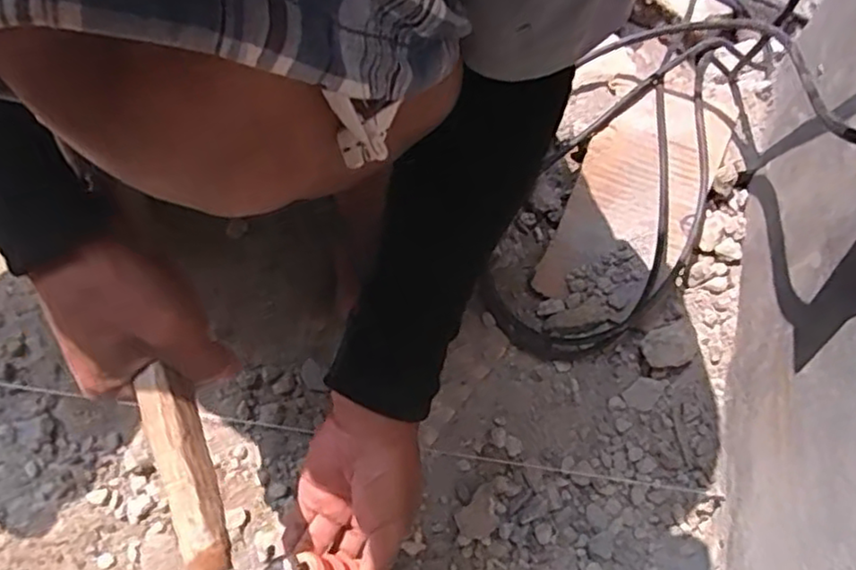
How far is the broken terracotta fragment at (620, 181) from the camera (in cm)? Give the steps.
Endpoints: (650, 91), (559, 300)
Actual size ≈ 21.6 cm
Size in the image = sqrt((650 - 559)^2 + (300 - 91)^2) = 228 px
Focal length ≈ 680 px
Depth = focal length * actual size / size in the image = 680 * 21.6 / 228 = 64.4 cm
